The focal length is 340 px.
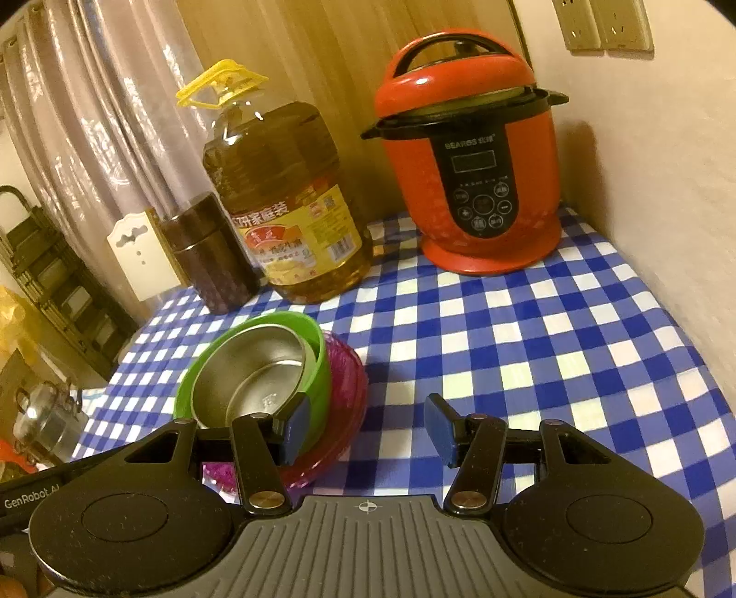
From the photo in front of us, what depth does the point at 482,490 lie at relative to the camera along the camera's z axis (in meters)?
0.061

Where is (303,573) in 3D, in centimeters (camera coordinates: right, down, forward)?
(-0.9, 3.8, 4.0)

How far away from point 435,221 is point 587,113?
0.257 metres

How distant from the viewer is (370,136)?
38.7 centimetres

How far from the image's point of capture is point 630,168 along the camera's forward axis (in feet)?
0.881

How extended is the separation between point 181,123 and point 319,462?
160.5 centimetres

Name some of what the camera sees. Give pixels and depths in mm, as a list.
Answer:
- red electric pressure cooker (474,152): 295 mm

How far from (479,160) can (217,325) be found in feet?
1.526

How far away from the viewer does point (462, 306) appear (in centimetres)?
37.9

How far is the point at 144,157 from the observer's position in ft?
4.089

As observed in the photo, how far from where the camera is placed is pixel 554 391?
25.7 cm

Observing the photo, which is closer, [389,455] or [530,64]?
[389,455]

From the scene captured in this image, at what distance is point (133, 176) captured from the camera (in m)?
1.322

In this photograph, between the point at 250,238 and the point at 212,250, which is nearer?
the point at 250,238

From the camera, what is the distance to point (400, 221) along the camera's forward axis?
0.568 m

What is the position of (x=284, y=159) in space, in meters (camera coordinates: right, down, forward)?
(-0.097, -0.186, 0.367)

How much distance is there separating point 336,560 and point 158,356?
2.020ft

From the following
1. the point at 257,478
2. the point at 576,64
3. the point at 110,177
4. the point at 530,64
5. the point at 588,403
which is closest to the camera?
the point at 257,478
